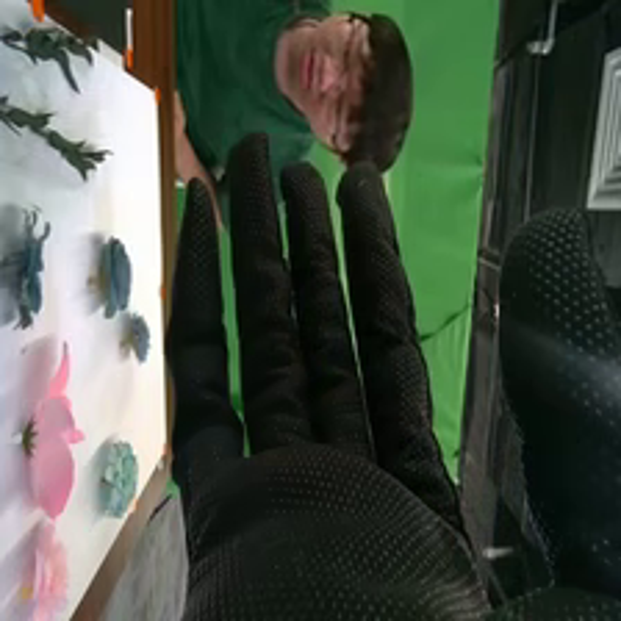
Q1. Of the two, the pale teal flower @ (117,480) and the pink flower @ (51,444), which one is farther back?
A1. The pale teal flower

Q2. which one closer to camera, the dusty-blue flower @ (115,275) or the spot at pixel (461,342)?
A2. The dusty-blue flower @ (115,275)

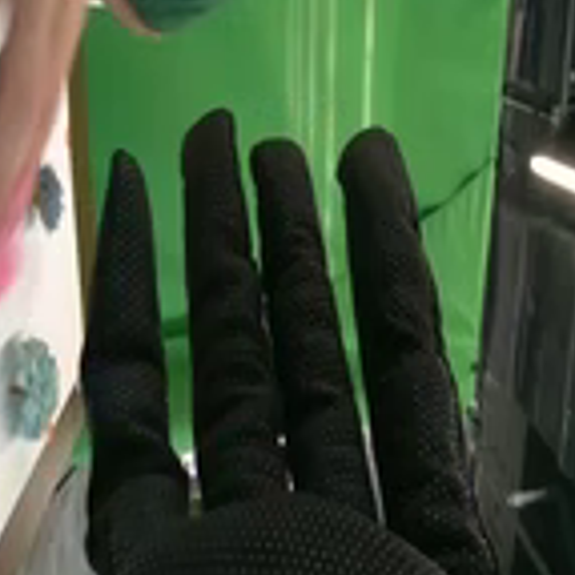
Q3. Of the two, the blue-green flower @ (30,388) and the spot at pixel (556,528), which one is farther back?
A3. The spot at pixel (556,528)

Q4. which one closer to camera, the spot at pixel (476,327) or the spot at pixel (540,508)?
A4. The spot at pixel (476,327)

